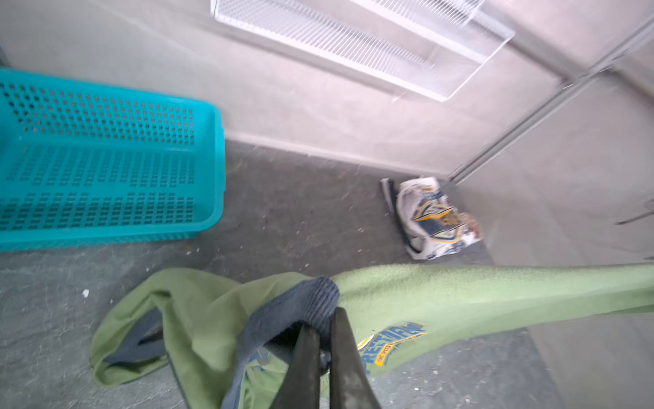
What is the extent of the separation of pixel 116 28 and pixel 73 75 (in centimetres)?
14.6

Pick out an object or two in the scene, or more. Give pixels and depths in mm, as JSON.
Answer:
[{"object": "teal basket", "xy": [106, 159], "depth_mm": 431}]

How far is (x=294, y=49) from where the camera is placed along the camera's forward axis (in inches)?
18.30

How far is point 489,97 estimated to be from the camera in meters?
0.627

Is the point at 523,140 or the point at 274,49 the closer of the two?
the point at 274,49

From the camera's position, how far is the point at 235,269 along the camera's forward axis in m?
0.417

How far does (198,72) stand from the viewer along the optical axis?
0.473 meters

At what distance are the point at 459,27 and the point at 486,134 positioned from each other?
1.506 feet

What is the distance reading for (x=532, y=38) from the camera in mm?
495

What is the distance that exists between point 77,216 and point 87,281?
105mm

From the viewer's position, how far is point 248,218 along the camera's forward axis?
0.479 m

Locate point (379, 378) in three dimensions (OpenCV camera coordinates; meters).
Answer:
(0.096, 0.305, 0.411)

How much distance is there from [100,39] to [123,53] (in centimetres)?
3.3

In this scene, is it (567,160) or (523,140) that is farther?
(523,140)

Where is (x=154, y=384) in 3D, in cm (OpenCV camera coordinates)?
(-23.0, 23.3, 30.5)

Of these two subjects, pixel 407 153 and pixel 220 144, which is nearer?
pixel 220 144

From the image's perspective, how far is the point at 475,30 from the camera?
396 mm

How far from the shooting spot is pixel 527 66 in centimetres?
56.5
